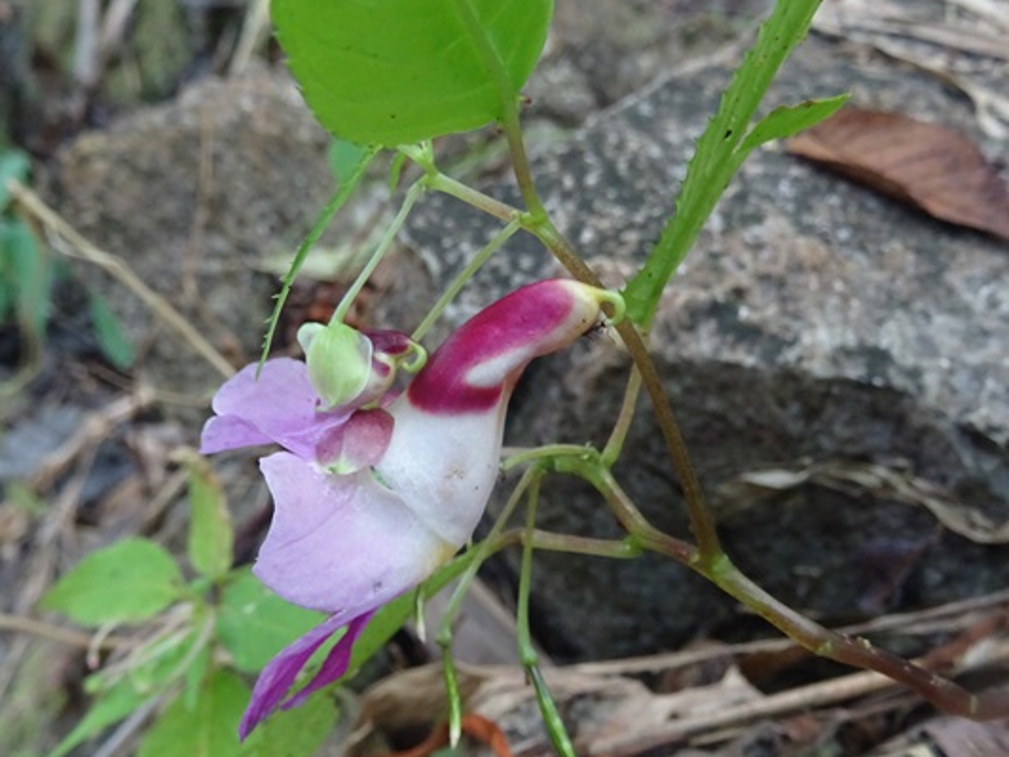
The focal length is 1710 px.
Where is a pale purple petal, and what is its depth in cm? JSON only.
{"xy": [342, 539], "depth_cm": 16.0}
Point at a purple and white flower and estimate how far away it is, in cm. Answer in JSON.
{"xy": [384, 465], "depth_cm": 16.3}
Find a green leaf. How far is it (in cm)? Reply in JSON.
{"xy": [310, 245], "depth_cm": 15.6}
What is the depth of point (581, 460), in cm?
18.4
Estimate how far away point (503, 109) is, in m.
0.16
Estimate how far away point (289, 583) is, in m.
0.16
